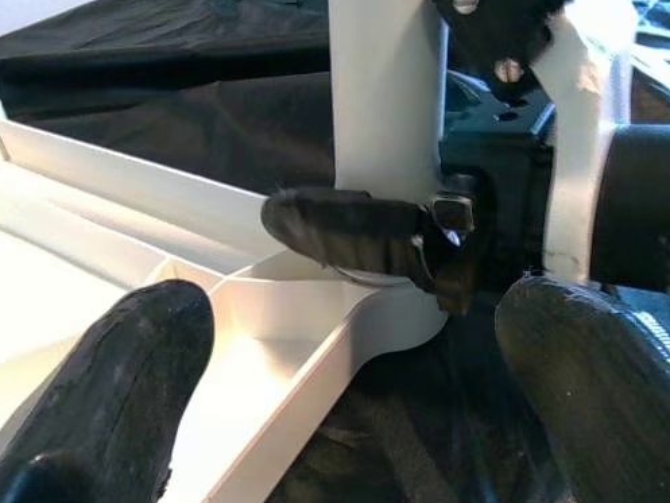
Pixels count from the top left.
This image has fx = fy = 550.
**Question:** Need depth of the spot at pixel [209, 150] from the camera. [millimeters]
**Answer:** 313

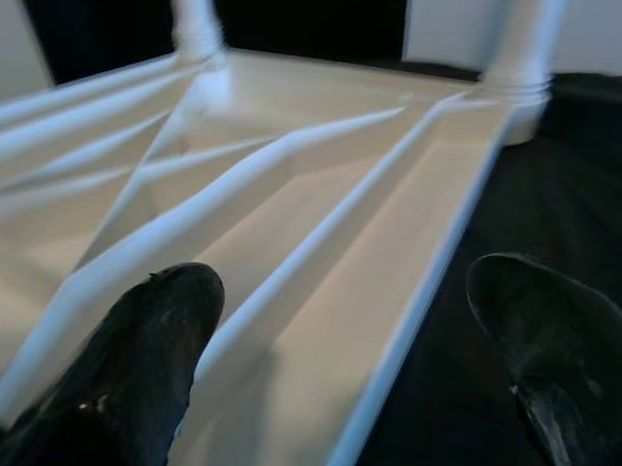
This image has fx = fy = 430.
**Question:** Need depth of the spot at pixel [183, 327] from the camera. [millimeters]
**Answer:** 79

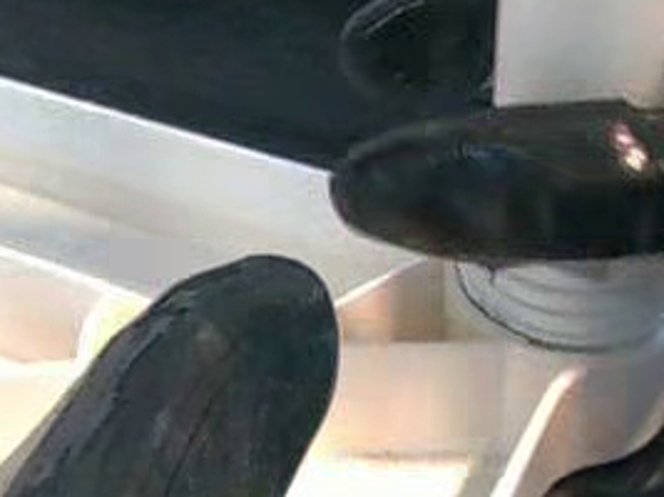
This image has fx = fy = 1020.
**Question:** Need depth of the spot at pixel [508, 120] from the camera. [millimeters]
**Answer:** 156

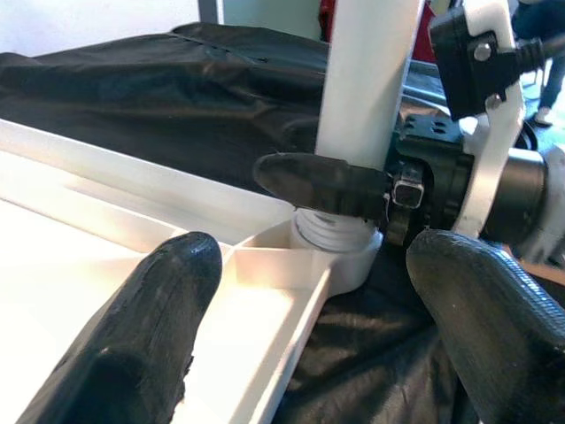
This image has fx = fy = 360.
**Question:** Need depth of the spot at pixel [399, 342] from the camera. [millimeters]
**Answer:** 178

